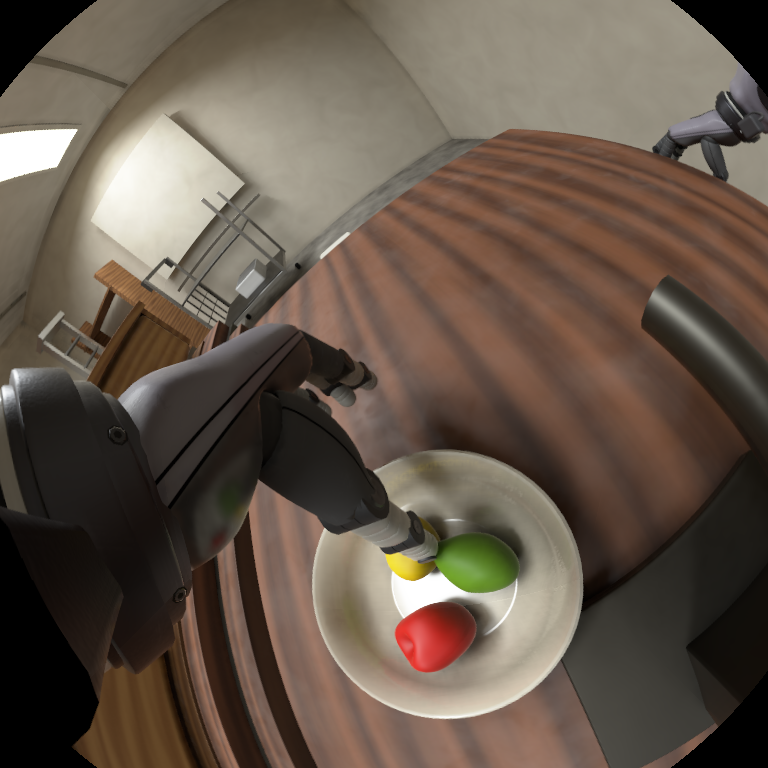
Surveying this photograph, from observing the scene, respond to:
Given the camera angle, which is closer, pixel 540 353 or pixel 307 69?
pixel 540 353

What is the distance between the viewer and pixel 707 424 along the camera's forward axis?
9.0 centimetres

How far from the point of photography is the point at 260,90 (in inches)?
71.82

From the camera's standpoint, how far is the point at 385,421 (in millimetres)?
235

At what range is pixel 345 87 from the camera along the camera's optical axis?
82.42 inches

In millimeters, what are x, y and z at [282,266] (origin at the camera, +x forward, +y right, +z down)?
(2443, -952, -1102)

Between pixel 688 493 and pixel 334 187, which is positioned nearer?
pixel 688 493

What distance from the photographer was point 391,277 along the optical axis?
331 millimetres

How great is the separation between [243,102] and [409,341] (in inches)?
153.01

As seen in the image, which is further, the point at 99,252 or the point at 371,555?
the point at 99,252

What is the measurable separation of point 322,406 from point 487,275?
188 millimetres

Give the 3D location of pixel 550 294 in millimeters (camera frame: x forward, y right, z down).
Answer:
(197, 133, -71)

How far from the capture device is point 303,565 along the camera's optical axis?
0.688 ft

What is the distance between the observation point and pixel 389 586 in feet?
0.514

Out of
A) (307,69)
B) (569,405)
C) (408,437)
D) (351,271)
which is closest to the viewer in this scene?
(569,405)

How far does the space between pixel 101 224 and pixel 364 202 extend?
11.437 ft

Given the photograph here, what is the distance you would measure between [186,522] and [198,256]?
4.140 m

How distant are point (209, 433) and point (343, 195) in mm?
3945

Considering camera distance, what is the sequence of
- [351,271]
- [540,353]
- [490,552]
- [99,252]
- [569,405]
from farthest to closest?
[99,252] → [351,271] → [540,353] → [569,405] → [490,552]

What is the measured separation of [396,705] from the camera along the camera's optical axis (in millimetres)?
81

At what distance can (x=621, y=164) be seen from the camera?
197 millimetres

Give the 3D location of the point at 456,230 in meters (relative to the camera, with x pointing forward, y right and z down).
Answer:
(0.306, 0.087, -0.184)

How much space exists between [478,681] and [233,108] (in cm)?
412.7
